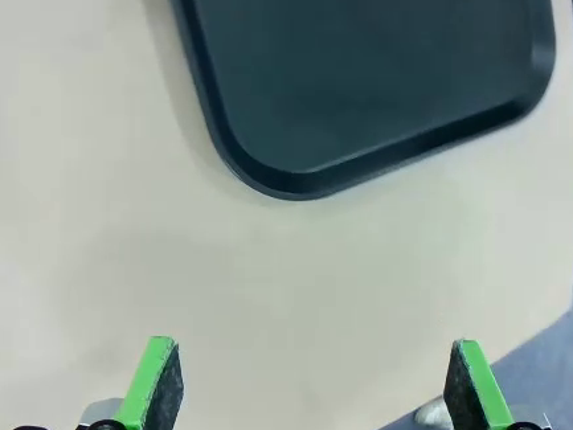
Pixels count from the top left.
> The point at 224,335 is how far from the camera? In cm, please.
30.6 centimetres
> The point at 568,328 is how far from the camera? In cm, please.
198.5 centimetres
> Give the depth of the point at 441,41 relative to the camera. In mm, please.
287 millimetres
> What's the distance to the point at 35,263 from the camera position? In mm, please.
247 millimetres
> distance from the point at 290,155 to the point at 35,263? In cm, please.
16.2 centimetres
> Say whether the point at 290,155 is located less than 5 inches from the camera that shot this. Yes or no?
no
